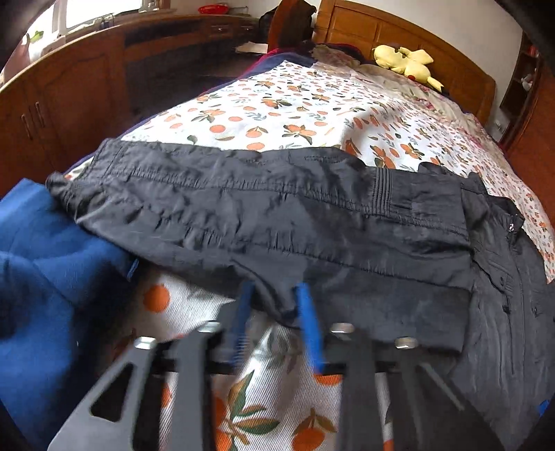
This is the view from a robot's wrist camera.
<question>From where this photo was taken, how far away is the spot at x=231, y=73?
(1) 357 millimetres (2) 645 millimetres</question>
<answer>2</answer>
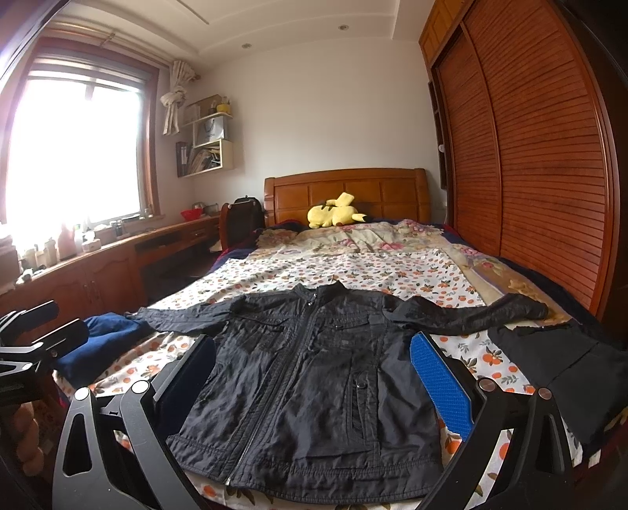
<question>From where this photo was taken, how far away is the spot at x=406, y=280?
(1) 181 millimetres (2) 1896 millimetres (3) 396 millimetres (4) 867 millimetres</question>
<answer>4</answer>
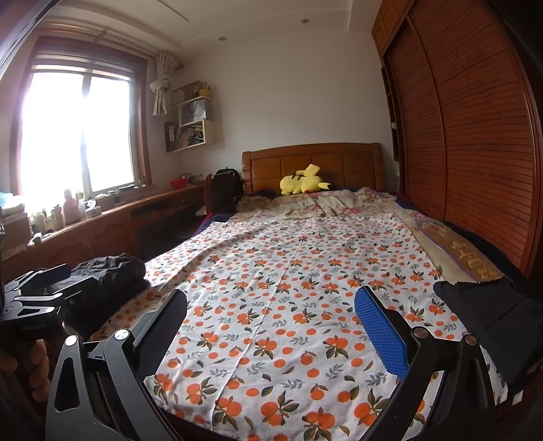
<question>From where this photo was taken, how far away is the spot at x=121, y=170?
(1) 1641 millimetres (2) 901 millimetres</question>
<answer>1</answer>
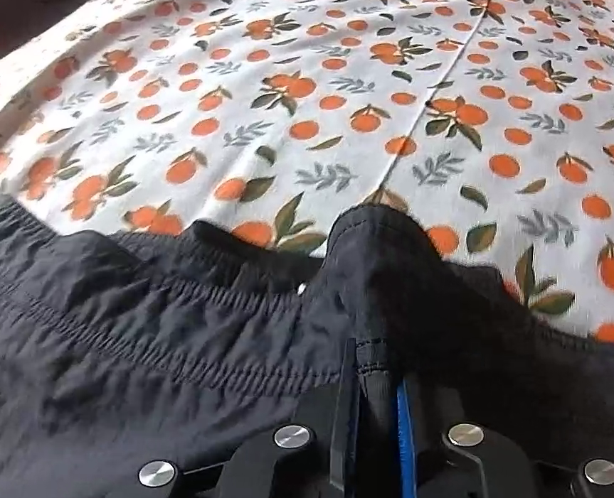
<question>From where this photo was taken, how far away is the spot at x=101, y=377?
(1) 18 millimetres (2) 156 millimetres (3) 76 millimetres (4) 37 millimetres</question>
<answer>2</answer>
